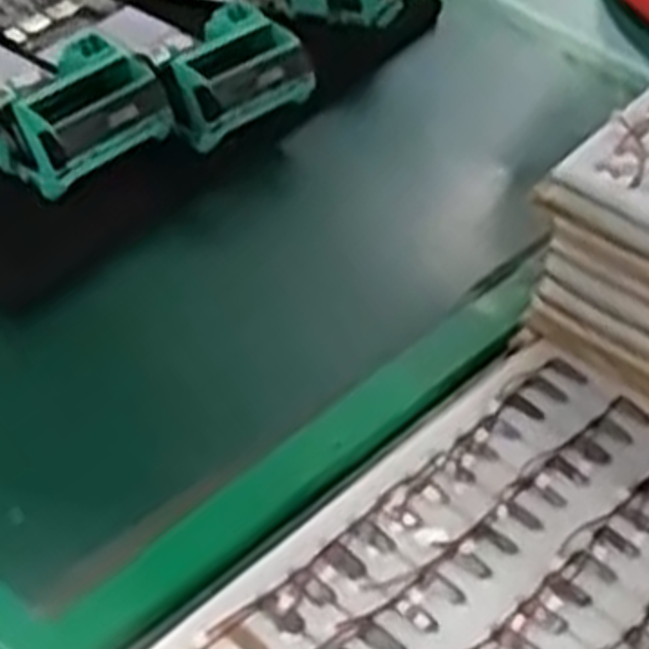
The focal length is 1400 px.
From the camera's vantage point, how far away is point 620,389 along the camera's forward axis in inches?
21.41

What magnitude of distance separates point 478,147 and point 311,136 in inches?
3.63

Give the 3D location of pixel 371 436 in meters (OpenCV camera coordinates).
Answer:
(0.018, 0.043, 0.537)

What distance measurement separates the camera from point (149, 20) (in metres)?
0.70

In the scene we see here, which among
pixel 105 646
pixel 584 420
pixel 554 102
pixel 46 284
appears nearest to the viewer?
pixel 105 646

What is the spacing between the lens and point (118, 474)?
591 millimetres

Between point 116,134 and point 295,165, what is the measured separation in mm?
122

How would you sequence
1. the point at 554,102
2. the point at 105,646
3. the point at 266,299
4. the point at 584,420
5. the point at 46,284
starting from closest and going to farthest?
the point at 105,646, the point at 584,420, the point at 46,284, the point at 266,299, the point at 554,102

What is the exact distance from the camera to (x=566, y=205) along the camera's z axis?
51.7cm

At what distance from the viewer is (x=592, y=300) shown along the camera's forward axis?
54.5cm

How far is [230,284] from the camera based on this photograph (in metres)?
0.64

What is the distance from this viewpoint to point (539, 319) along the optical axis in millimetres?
562

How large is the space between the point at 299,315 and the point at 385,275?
0.184 feet

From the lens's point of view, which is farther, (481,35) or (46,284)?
(481,35)

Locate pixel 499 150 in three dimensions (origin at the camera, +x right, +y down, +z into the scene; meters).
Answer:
(0.092, -0.091, 0.738)

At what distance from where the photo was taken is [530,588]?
18.32 inches

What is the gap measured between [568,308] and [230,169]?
0.19 m

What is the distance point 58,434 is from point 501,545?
0.19m

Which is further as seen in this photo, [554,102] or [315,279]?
[554,102]

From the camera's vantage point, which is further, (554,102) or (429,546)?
(554,102)

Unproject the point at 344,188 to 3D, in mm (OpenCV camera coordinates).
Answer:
(10, -67, 695)

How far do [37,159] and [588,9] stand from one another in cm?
40.8

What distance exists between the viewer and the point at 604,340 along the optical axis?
55.4 centimetres
